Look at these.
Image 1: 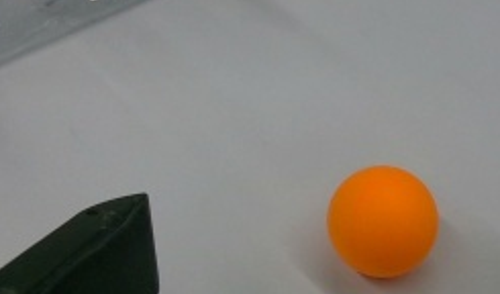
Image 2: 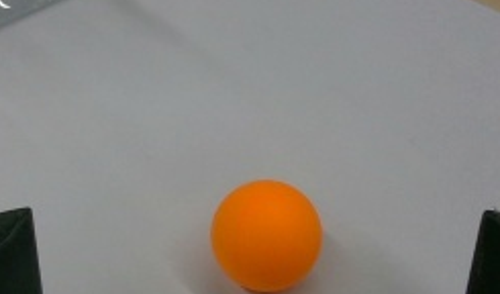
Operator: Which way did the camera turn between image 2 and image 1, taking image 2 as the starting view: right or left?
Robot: left
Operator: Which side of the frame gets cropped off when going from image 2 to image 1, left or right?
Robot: right
